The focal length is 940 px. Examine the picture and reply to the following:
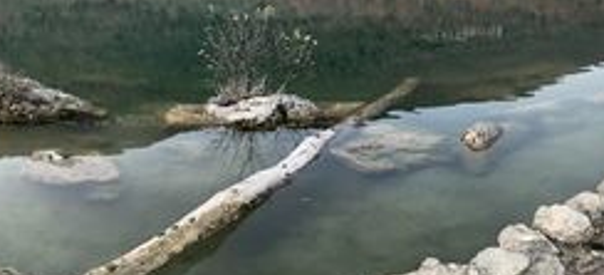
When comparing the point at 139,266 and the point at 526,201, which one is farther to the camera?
the point at 526,201

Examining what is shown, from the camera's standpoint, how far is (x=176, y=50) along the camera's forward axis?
78.9ft

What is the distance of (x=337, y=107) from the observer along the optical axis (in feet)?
53.4

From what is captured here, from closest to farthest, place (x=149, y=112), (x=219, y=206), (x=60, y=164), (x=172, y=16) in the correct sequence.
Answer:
(x=219, y=206) → (x=60, y=164) → (x=149, y=112) → (x=172, y=16)

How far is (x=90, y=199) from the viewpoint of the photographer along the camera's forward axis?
1114cm

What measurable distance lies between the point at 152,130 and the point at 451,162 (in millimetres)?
4730

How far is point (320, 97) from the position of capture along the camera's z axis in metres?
17.6

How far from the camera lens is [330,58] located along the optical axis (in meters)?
22.5

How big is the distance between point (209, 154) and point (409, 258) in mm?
4563

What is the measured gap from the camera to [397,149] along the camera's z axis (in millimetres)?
13569

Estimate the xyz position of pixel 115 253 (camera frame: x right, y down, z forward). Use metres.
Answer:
(-1.92, 1.19, 9.57)

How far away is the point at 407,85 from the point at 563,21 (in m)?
13.8

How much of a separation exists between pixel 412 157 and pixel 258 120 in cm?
290

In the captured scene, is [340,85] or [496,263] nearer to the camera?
[496,263]

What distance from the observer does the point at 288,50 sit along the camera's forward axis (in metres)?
21.6

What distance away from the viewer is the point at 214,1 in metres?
38.2

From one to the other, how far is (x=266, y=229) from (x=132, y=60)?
42.7ft

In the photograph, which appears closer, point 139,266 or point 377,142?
point 139,266

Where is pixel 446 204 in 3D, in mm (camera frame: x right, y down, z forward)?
(1667, 770, 11389)

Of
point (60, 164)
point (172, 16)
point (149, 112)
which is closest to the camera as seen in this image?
point (60, 164)

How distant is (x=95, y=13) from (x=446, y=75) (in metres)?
17.7

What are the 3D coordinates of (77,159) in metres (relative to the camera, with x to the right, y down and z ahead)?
(-3.05, 0.31, 12.57)

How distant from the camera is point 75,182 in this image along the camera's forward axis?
1171 centimetres
